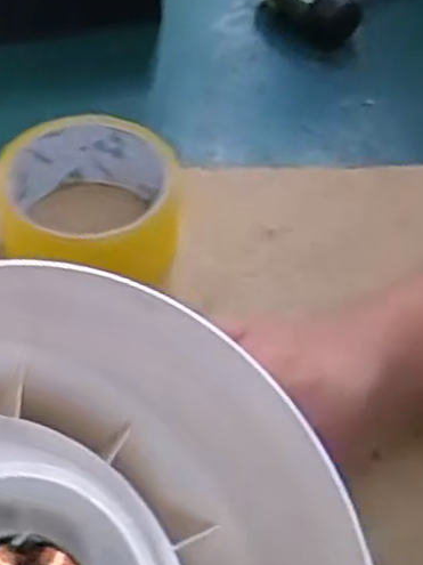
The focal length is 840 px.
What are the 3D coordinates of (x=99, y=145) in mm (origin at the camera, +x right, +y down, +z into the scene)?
(-59, -73, 440)

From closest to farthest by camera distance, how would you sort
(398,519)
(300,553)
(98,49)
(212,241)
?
(300,553) → (398,519) → (212,241) → (98,49)

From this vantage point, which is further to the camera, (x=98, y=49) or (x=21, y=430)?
(x=98, y=49)

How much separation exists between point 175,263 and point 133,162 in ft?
0.208

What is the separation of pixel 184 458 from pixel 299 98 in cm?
35.8

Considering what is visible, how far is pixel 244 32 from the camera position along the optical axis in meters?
0.574

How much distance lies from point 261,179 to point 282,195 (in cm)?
1.7

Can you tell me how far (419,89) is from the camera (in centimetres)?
54.1

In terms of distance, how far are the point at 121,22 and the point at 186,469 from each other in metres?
0.429

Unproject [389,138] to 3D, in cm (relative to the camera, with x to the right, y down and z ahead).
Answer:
(10.5, -8.6, 51.3)

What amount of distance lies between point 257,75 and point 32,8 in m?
0.158

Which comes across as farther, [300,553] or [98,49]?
[98,49]

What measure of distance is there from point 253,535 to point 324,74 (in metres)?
0.402

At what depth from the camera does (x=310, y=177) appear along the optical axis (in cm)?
47.0

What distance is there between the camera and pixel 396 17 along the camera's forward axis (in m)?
0.566

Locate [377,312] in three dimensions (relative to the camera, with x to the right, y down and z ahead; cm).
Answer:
(6.2, 1.1, 32.5)

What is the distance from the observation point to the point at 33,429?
197 mm

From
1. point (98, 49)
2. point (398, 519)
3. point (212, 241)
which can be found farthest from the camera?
point (98, 49)

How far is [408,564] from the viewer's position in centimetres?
33.8

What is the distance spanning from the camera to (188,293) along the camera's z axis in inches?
16.26

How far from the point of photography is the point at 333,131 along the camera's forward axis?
1.688 feet

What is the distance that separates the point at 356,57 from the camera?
550 millimetres

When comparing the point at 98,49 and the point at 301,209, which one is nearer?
the point at 301,209
